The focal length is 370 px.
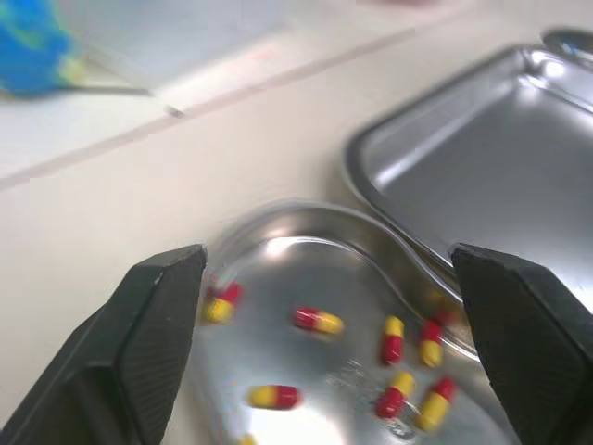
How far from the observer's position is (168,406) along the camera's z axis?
7.3cm

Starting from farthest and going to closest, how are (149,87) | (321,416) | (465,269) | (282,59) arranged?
(282,59) > (149,87) > (321,416) > (465,269)

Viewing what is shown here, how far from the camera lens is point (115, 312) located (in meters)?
0.064

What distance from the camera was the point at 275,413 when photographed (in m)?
0.140

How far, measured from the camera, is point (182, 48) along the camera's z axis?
0.248 metres

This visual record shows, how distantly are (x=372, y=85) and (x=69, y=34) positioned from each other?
0.222 m

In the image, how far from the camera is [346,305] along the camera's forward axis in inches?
6.87

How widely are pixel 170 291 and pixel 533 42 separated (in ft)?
1.701

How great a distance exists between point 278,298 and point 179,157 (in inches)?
4.40

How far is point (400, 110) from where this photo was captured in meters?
0.253

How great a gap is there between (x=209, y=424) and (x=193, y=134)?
17.6cm

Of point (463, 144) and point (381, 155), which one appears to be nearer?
point (381, 155)

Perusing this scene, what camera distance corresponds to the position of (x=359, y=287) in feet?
0.592

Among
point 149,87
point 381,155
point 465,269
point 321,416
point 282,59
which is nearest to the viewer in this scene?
point 465,269

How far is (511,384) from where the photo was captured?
7.3 centimetres

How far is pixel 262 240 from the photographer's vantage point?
0.177m

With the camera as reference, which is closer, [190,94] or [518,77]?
[190,94]

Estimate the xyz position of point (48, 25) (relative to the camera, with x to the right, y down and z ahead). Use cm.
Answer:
(-14.4, -11.5, 20.8)

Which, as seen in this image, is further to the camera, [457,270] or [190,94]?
[190,94]

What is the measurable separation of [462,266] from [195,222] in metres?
0.137

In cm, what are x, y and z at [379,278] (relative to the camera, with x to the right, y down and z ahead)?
(4.1, 2.8, 18.4)

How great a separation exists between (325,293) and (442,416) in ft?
0.231

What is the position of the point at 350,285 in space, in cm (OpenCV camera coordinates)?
(2.6, 3.0, 18.1)
